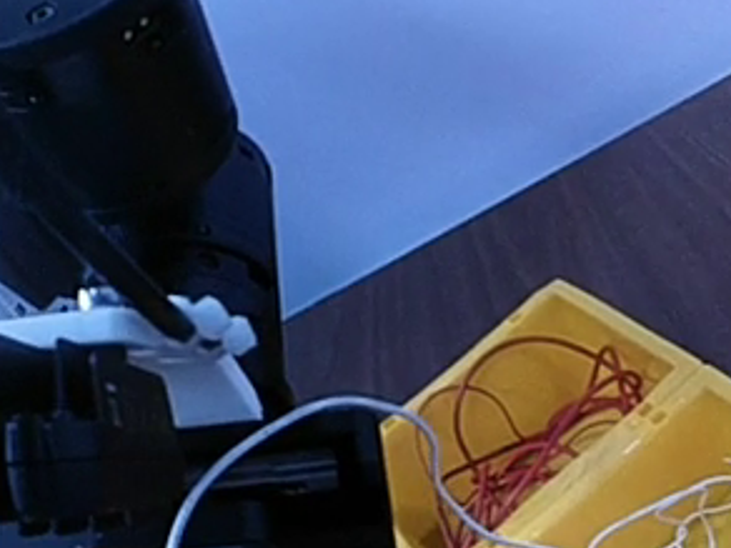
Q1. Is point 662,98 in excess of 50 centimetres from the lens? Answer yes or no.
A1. Yes.

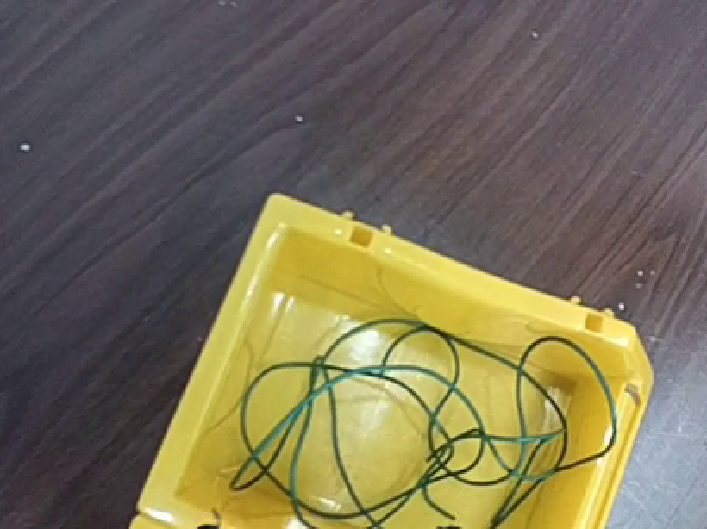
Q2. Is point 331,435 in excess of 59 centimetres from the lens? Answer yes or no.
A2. No.

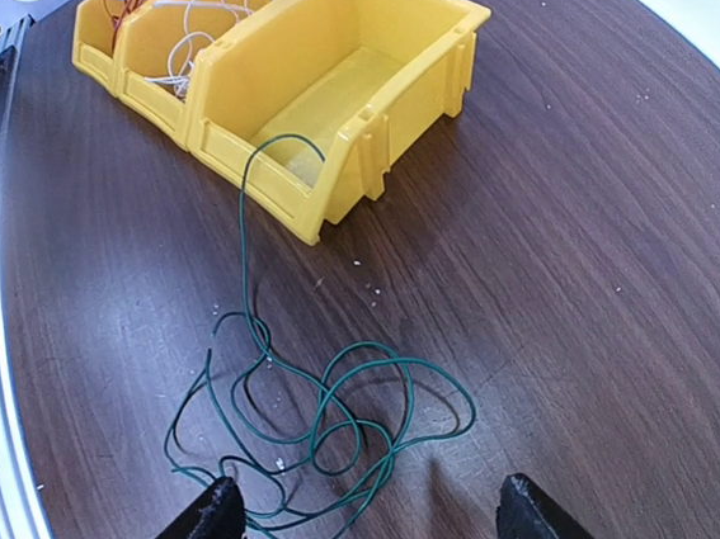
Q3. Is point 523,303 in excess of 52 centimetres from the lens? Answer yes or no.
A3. No.

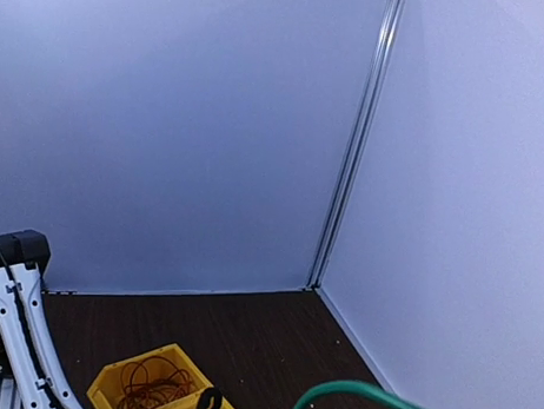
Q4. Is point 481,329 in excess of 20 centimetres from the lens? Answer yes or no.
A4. Yes.

